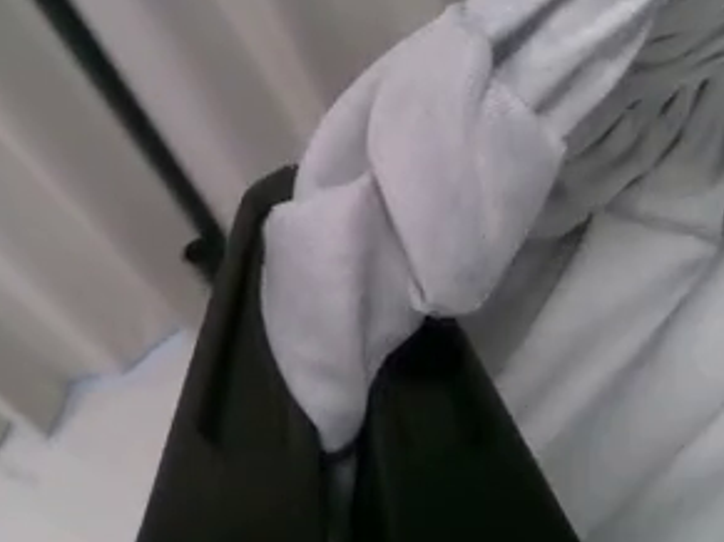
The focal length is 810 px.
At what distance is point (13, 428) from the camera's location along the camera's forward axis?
5.289 ft

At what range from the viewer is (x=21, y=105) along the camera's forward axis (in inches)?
44.72

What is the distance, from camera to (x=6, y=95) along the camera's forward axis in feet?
3.655

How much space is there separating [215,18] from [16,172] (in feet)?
1.331

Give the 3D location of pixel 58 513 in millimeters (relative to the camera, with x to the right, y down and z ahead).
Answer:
(-561, 451, 1455)

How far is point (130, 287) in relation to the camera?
1447mm

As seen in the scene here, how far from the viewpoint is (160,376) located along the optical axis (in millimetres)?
1571

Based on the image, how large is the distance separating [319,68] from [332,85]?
38mm

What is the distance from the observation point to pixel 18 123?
1.146 metres

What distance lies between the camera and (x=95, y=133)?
1236 mm

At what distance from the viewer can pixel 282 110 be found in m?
1.316

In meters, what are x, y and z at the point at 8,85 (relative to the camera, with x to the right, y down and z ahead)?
(-0.517, -0.271, 1.112)

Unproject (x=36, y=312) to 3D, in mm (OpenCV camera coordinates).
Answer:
(-607, 79, 1445)

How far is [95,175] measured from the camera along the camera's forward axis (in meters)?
1.267
